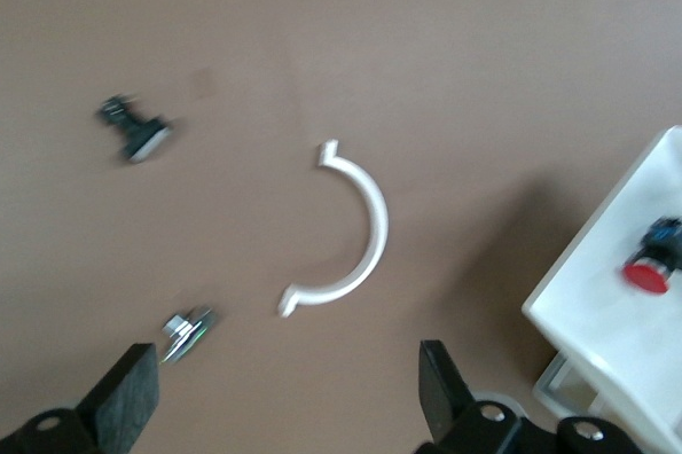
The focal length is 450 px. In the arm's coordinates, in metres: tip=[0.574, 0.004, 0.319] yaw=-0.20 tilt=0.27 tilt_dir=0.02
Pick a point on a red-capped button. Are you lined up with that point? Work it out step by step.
Red-capped button: pixel (648, 276)
Going straight down, the gripper lands at: (232, 233)
Error right in the picture ≈ 0.370 m
Error up in the picture ≈ -0.039 m
Picture right, in the arm's axes = (cos(yaw), sin(yaw)) = (cos(-0.20), sin(-0.20)) = (0.980, -0.199)
Picture up, in the arm's axes = (-sin(yaw), cos(yaw)) = (0.199, 0.980)
Move = error right × picture right + error up × picture up = 0.370 × (0.980, -0.199) + (-0.039) × (0.199, 0.980) = (0.355, -0.112) m
Target = tip + move = (0.574, 0.004) + (0.355, -0.112) = (0.929, -0.108) m
Length of the move = √(0.355² + (-0.112)²) = 0.372 m
Lined up (within 0.02 m)? 0.372 ≥ 0.02, so no
